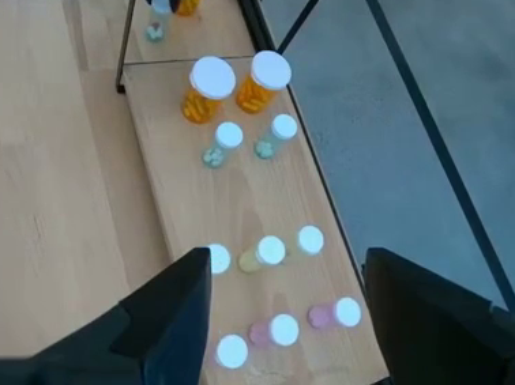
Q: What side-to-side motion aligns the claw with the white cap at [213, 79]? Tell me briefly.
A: Around 3.6cm left.
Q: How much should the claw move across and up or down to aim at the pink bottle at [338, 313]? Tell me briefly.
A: 8.1cm right and 19.1cm down, roughly.
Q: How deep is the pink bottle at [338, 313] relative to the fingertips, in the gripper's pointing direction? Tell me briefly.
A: About 24.3cm.
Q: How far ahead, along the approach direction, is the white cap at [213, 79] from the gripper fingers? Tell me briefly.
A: Estimated 35.5cm.
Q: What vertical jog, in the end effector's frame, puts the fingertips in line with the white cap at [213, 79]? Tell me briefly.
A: Should be 0.7cm up.
